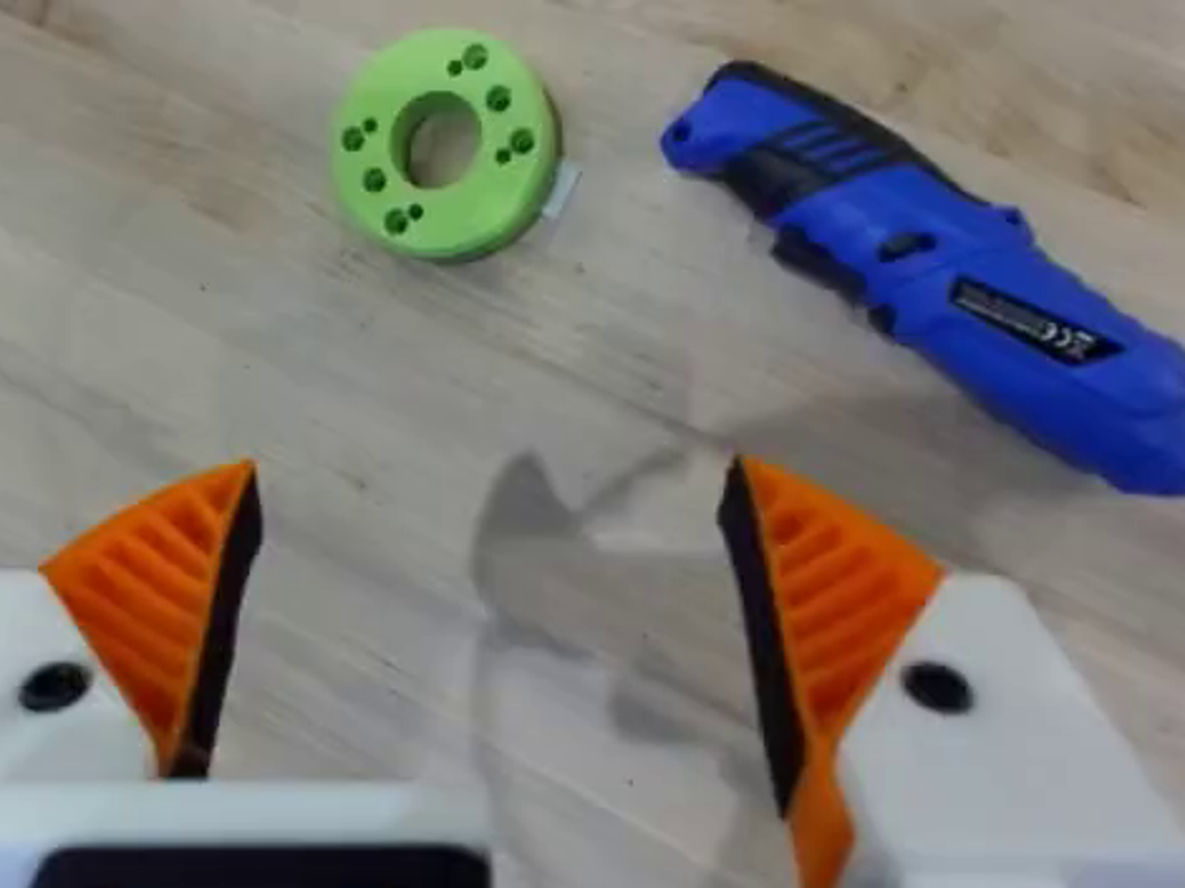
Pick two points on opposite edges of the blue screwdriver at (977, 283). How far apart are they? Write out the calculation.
Actual size: about 5.4 cm
Endpoints: (924, 357), (1023, 220)
Apparent size = sqrt((1023 - 924)^2 + (357 - 220)^2) = 169 px
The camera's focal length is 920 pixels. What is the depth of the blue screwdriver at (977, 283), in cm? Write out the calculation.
Depth = focal length * actual size / apparent size = 920 * 5.4 / 169 = 29.4 cm
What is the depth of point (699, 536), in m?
0.353
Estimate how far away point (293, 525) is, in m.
0.397
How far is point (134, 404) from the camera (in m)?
0.416
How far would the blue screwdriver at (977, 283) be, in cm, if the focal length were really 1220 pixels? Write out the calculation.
Depth = focal length * actual size / apparent size = 1220 * 5.4 / 169 = 39.0 cm
